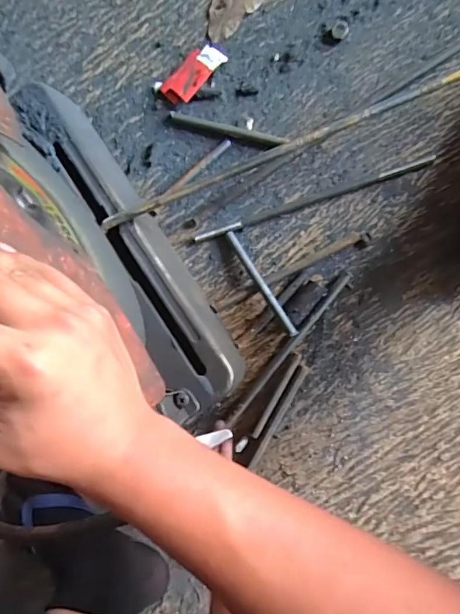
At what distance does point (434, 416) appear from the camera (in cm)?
53.2

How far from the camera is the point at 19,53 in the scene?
0.608 meters

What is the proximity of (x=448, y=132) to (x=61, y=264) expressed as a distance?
0.465 m

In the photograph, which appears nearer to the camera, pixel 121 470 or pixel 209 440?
pixel 121 470

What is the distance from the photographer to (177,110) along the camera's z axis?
1.888 feet

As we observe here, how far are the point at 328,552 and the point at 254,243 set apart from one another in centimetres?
41.4

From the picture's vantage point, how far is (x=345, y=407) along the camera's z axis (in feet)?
1.799

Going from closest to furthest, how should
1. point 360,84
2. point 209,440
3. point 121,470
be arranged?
1. point 121,470
2. point 209,440
3. point 360,84

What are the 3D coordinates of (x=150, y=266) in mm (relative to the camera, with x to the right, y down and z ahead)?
(-93, -47, 516)

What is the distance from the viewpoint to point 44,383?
188 mm

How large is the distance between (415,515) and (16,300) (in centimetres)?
53.0

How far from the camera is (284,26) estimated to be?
553 millimetres

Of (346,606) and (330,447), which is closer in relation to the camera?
(346,606)

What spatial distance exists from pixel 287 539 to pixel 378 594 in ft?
0.137

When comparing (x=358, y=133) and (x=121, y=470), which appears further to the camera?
(x=358, y=133)

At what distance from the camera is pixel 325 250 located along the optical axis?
542 mm

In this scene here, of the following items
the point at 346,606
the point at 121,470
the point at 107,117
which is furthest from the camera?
the point at 107,117

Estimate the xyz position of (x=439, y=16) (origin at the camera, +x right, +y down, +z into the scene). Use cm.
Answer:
(24.8, -34.4, 52.5)

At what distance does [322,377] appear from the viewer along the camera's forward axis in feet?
1.806

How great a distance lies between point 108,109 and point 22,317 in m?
0.486

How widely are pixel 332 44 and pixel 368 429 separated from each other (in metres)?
0.473

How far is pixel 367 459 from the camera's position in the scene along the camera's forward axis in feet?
1.787

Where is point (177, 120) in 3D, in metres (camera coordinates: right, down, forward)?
(-0.069, -0.242, 0.576)
